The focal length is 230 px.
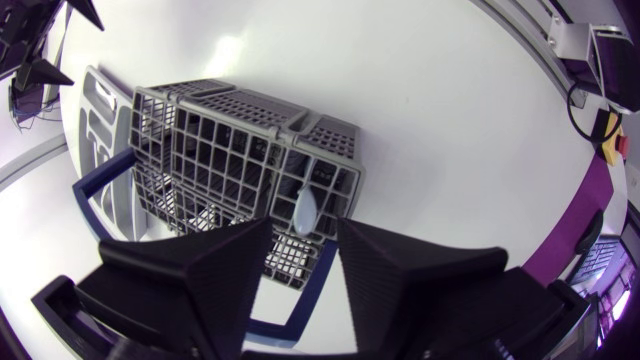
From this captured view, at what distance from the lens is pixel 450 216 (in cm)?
26.3

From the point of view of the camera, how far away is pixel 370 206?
28.3cm

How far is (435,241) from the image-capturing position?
282mm

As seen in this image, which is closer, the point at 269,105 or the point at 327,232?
the point at 327,232

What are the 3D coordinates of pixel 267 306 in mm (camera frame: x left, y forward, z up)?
(98, 437, -327)

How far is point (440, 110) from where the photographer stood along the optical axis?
0.719 feet

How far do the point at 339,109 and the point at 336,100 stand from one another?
0.011 meters

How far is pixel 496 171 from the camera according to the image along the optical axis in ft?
0.736

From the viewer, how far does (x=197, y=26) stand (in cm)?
23.8

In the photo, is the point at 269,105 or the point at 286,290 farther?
the point at 286,290

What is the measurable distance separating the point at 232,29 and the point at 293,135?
7.53 inches

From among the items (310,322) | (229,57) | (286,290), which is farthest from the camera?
(310,322)

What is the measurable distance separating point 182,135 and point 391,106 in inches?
8.30

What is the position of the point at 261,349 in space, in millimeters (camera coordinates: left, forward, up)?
(150, 506, -567)

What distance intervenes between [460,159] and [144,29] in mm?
509

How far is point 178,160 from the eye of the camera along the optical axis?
0.179 metres

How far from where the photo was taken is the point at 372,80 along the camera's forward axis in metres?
0.226
